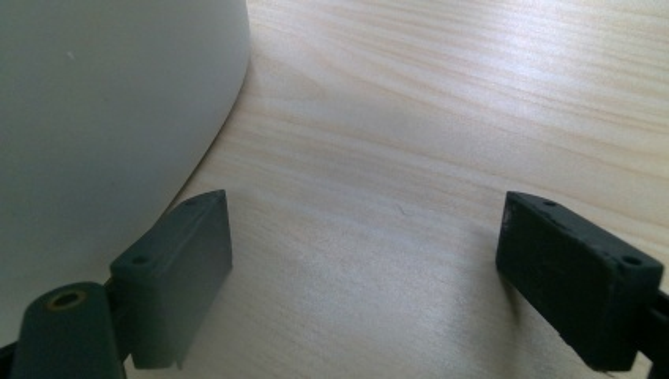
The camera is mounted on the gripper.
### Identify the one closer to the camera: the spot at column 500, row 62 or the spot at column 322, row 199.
the spot at column 322, row 199

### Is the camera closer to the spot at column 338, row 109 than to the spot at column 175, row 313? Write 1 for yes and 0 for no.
0

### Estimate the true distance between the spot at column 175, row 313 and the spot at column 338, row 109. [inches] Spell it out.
four inches

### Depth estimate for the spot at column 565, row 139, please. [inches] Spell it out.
five inches

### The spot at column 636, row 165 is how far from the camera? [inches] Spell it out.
five inches

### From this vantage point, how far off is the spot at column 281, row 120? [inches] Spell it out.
five inches

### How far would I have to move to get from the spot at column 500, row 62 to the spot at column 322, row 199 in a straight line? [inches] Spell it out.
four inches

